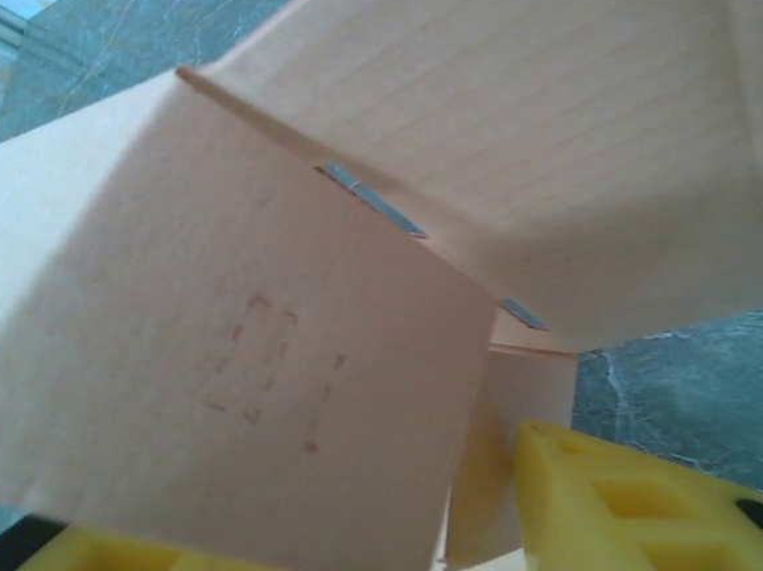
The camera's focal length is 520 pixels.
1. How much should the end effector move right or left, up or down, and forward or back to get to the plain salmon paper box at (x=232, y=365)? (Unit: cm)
left by 1.7, up by 4.1 and back by 2.9
